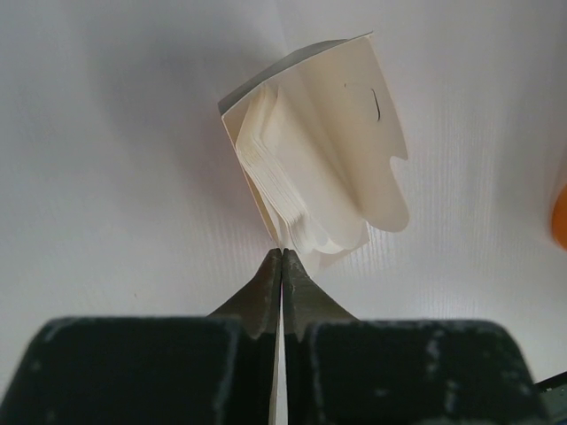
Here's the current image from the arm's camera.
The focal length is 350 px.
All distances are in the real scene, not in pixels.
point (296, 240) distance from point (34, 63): 17.7 centimeters
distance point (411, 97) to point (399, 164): 4.9 centimeters
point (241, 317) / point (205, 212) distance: 16.7 centimeters
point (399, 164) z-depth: 26.7 centimeters
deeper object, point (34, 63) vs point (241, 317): point (34, 63)
